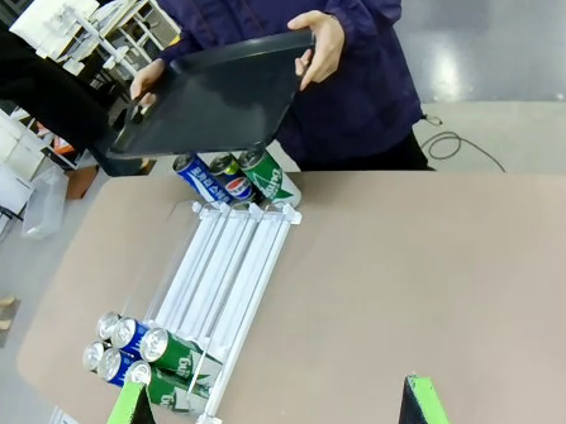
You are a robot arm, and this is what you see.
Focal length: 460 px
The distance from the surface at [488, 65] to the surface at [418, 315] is 184cm.
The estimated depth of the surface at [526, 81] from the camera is 184cm.
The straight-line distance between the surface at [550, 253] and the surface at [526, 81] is 163cm.
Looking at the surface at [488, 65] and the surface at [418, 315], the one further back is the surface at [488, 65].
